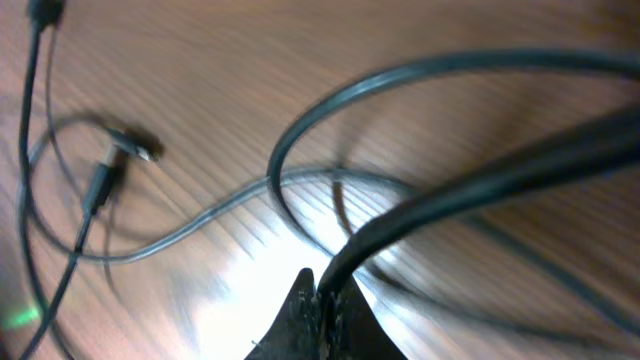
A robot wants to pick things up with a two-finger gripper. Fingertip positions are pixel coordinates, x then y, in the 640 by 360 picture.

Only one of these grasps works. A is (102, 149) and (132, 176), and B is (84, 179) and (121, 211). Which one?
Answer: B

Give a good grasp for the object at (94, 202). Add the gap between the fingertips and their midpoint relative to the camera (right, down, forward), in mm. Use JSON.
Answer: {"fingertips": [[86, 178], [121, 206]], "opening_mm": 33, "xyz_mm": [-130, 8, 196]}

